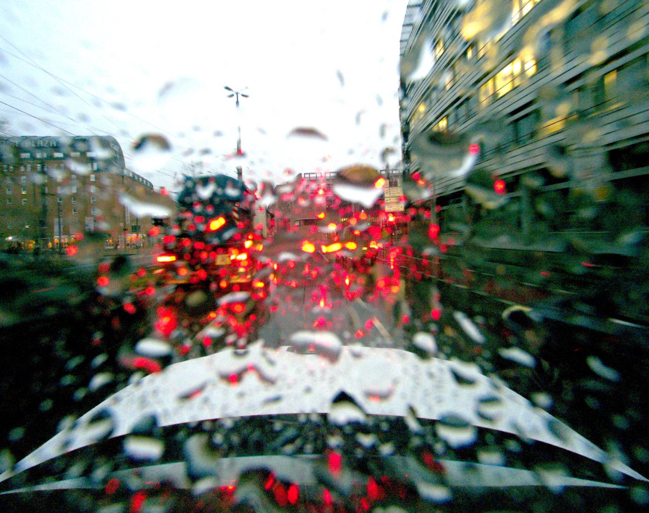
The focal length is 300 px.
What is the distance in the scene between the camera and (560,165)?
11.2 meters

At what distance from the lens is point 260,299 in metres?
8.50

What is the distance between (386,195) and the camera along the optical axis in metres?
35.4

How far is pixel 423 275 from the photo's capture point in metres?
34.8

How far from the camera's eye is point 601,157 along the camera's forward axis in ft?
35.6

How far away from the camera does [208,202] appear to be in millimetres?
8712

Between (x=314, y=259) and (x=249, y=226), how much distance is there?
5.78 metres

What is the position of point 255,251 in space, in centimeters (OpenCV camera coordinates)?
(-218, -16, 904)

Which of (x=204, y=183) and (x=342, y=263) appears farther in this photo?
(x=342, y=263)

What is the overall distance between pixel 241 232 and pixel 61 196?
285ft

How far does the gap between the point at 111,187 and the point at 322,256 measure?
77.9 meters

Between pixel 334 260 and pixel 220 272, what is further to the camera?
pixel 334 260

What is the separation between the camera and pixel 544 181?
11591 mm

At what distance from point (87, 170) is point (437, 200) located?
81.9 m

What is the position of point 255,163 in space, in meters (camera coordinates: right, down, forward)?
(-2.19, -2.87, 8.93)

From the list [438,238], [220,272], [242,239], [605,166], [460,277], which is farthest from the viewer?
[438,238]

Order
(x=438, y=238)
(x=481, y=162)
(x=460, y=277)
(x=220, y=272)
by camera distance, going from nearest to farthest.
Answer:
(x=220, y=272)
(x=460, y=277)
(x=481, y=162)
(x=438, y=238)

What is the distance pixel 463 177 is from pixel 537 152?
34.6 ft

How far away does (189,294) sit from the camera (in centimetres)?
816

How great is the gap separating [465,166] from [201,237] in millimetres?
19751

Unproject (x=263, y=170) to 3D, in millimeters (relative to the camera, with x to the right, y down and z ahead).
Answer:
(-1925, -2678, 9019)

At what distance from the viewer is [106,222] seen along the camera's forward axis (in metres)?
69.7

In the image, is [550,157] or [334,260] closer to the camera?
[550,157]
